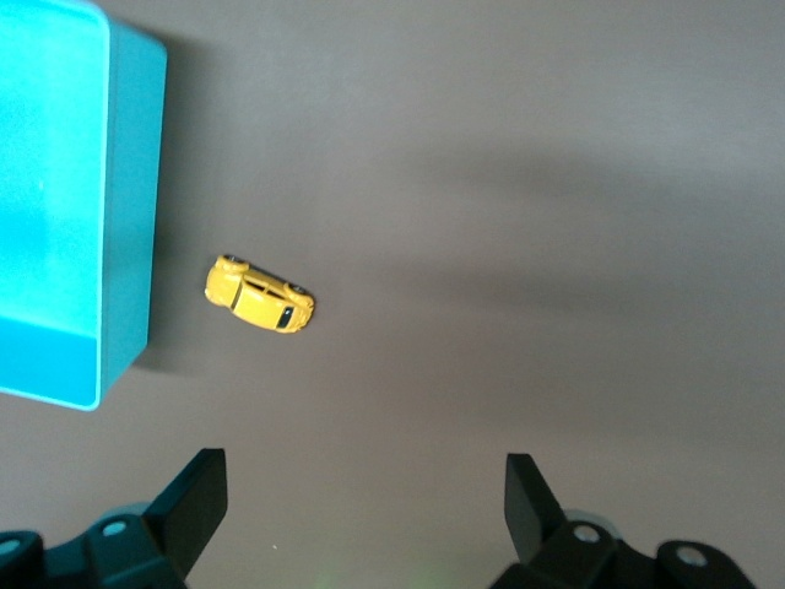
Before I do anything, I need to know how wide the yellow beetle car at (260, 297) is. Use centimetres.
I'd estimate 5.1 cm.
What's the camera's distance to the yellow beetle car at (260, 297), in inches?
Approximately 18.0 in.
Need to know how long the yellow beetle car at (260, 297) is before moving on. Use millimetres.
Estimated 106 mm.
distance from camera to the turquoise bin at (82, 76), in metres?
It's roughly 0.415 m from the lens.
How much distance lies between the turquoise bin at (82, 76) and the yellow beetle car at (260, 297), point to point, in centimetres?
About 24.7 cm.
